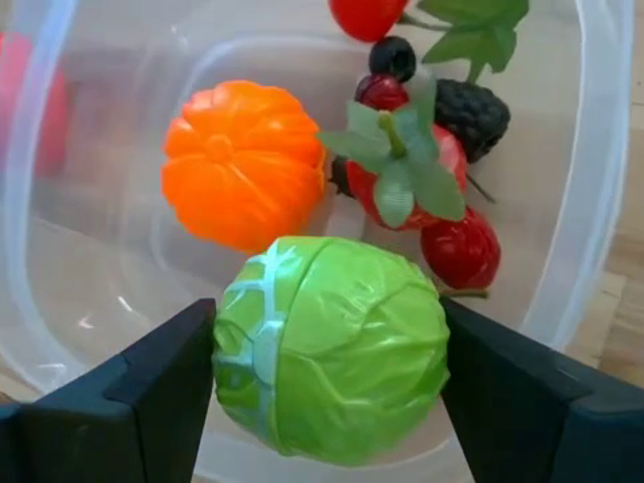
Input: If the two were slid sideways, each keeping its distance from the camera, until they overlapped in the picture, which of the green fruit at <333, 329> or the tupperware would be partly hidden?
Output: the tupperware
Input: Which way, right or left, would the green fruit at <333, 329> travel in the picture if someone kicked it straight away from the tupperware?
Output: right
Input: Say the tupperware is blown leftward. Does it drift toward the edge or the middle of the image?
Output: the edge
